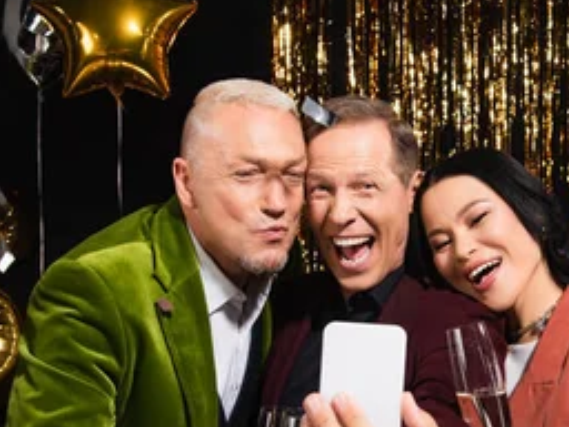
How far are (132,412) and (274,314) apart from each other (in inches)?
16.4

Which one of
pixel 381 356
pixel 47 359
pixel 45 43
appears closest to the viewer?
pixel 381 356

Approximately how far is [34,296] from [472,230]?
2.83ft

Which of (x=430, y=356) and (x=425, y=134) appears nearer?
(x=430, y=356)

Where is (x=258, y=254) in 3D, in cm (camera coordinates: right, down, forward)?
(-5, 8, 218)

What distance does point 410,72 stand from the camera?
129 inches

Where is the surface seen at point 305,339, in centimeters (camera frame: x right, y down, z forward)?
(4, 25, 221)

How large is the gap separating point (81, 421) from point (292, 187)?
0.61m

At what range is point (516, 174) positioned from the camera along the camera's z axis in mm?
2252

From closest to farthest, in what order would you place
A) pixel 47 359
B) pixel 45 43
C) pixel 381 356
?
1. pixel 381 356
2. pixel 47 359
3. pixel 45 43

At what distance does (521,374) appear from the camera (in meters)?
2.13

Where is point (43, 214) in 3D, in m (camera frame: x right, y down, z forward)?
(-0.72, 0.01, 3.44)

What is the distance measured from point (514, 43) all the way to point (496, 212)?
1133 mm

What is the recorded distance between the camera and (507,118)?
3189 millimetres

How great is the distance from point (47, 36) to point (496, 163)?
135 centimetres

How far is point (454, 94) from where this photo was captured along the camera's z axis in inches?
127

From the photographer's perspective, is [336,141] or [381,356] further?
[336,141]

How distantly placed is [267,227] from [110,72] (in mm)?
900

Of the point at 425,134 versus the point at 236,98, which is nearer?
the point at 236,98

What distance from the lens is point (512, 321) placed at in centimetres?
227

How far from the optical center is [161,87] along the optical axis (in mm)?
2910

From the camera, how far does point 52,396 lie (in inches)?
78.4

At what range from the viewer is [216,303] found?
225 cm
